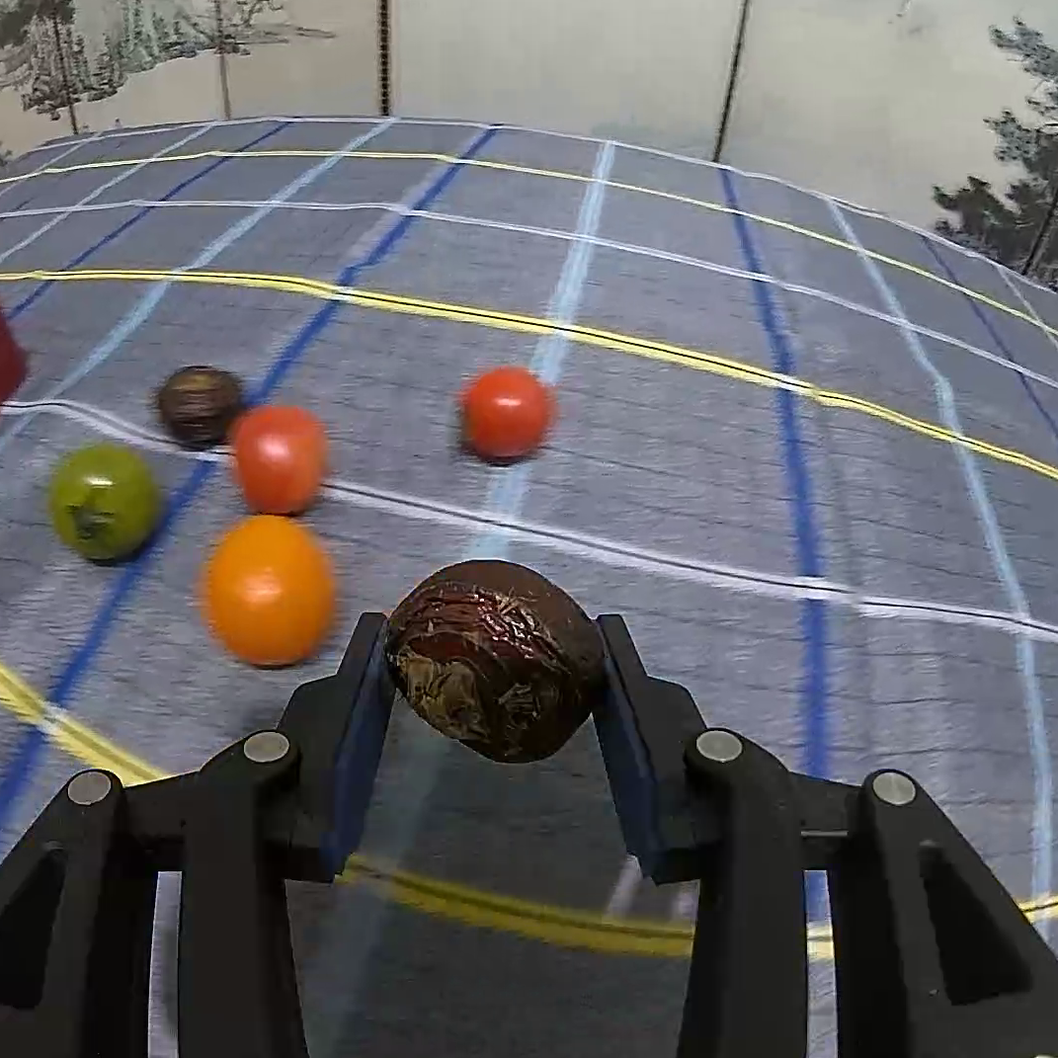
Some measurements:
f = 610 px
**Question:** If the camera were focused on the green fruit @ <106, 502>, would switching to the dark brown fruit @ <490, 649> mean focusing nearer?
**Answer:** yes

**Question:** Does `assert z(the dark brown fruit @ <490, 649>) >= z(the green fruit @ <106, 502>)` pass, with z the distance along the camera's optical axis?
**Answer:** no

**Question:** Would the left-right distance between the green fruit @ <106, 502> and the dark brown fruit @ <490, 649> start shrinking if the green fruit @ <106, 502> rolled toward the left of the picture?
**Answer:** no

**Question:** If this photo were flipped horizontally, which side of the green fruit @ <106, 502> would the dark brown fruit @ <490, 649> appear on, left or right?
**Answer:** left

